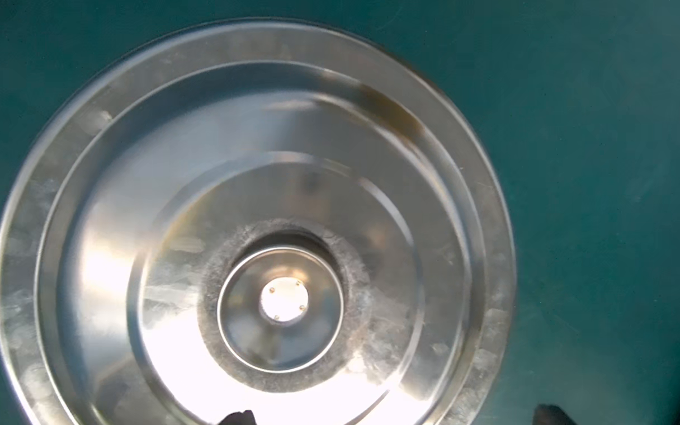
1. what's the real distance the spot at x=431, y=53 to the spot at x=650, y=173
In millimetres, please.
157
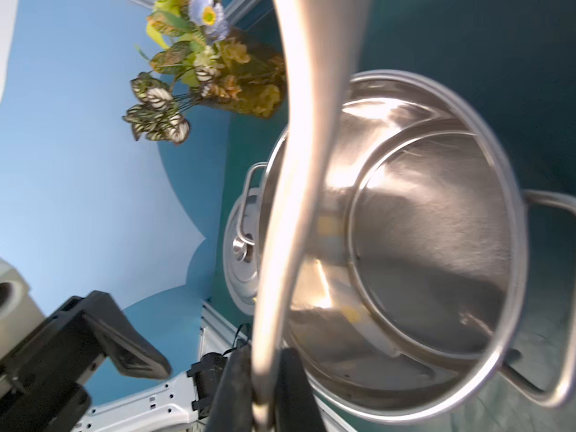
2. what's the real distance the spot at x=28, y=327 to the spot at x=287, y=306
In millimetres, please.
224
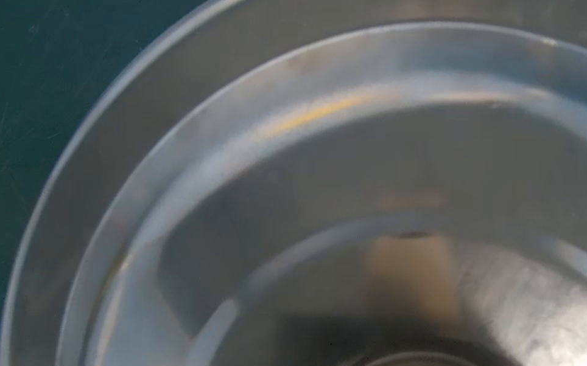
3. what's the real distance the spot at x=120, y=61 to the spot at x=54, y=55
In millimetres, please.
48
